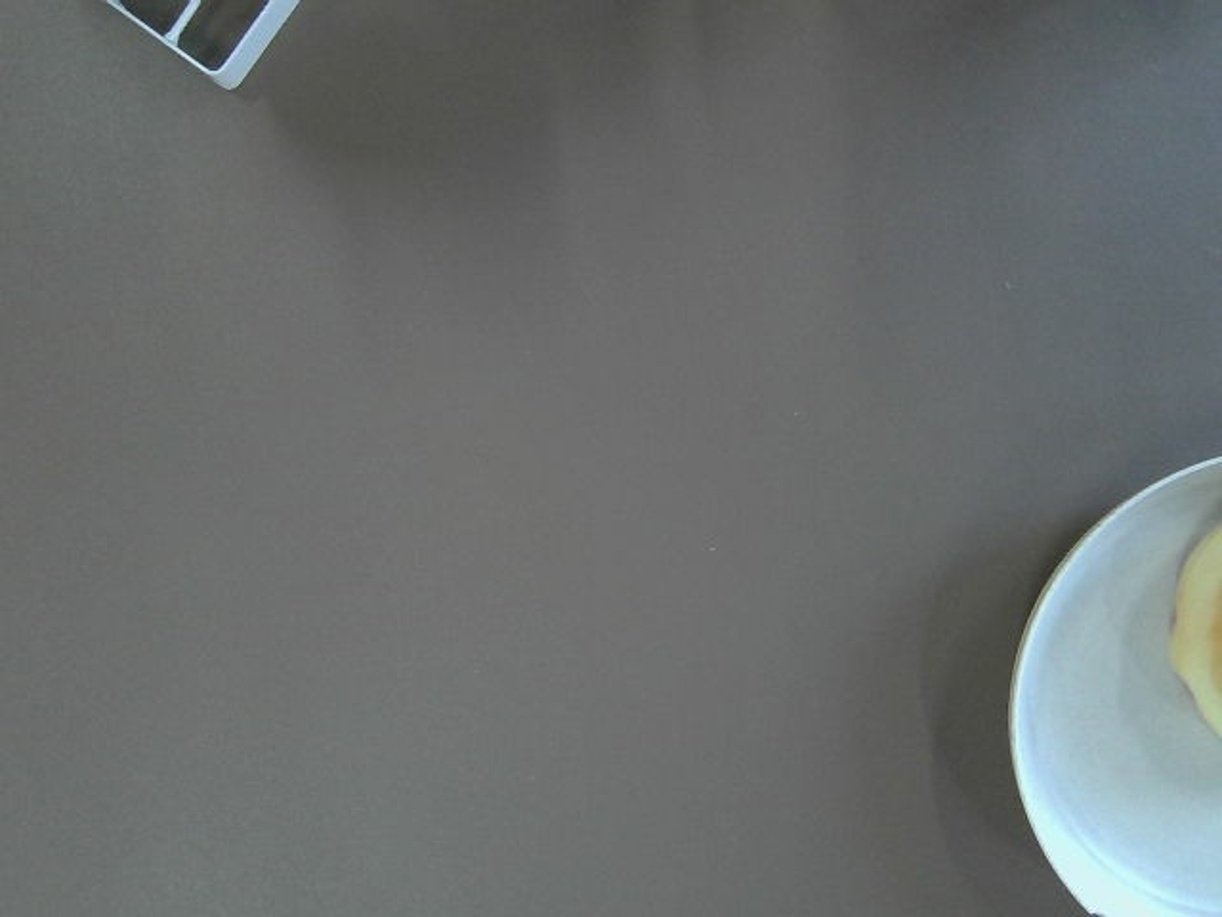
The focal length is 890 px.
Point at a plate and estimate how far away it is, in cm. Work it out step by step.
Location: (1117, 759)
Opposite edges: (1012, 687), (1184, 687)
Span in the image = 1184 - 1012 = 172 px
Physical span: about 6.8 cm
Distance = focal length * physical span / span in the image = 890 * 6.8 / 172 = 35.2 cm
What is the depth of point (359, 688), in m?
0.356
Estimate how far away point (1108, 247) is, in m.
0.346
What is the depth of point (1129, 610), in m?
0.343
